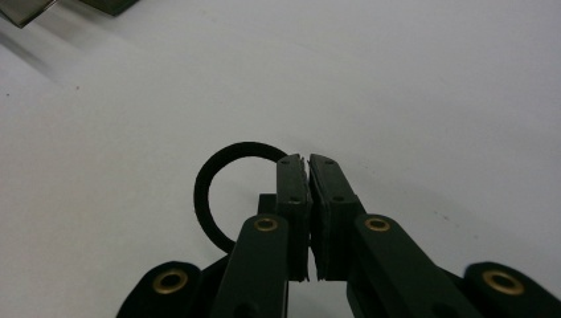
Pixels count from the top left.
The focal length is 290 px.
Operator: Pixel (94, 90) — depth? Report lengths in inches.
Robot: 8.9 inches
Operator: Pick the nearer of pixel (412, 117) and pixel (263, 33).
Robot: Pixel (412, 117)
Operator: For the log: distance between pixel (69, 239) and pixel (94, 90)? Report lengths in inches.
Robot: 4.7 inches
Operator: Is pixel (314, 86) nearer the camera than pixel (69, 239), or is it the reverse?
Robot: Pixel (69, 239)
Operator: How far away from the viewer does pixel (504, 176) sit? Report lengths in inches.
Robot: 6.0 inches
